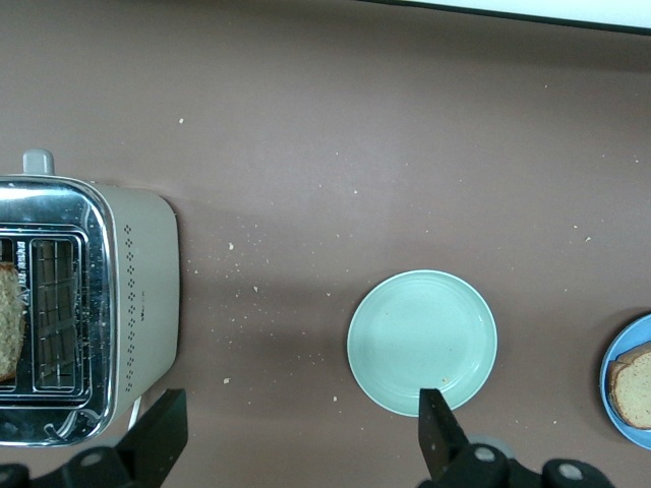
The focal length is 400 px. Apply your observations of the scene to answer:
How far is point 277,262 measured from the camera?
53.2 centimetres

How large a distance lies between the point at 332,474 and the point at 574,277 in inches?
17.11

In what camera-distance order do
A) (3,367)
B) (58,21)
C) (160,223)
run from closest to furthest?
(3,367)
(160,223)
(58,21)

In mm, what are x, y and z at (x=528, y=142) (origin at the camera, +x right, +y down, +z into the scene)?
(268, -142, 526)

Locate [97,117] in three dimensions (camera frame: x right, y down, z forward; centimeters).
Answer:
(-30.6, -17.3, 51.6)

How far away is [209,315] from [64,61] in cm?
38.3

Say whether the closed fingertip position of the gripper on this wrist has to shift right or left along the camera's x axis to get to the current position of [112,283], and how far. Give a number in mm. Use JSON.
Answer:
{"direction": "left", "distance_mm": 185}

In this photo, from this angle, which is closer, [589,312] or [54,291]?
[54,291]

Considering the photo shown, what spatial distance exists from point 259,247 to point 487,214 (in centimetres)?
31.1

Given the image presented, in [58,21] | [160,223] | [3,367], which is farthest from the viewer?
[58,21]

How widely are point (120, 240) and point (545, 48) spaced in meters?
0.57

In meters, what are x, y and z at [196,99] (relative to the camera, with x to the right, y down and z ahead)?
(-0.174, -0.197, 0.517)

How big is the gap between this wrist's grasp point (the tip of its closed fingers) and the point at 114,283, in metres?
0.27

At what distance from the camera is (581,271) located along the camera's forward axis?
0.54m

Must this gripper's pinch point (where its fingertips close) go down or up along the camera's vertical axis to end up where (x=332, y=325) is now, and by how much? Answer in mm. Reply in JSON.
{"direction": "down", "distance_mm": 44}

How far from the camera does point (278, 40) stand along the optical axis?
20.21 inches

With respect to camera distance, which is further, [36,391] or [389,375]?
[389,375]

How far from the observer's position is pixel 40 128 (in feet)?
1.69

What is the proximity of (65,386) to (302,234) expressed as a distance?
306 millimetres

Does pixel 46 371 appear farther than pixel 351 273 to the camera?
No

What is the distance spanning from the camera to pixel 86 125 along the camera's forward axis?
517mm

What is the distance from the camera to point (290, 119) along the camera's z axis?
52.0 cm

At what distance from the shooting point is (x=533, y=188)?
0.53 m

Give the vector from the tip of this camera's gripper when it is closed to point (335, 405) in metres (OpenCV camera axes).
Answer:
(0.019, 0.155, 0.381)

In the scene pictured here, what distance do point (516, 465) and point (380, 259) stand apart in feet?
1.41

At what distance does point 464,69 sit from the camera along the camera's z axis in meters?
0.52

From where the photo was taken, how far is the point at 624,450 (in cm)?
55.4
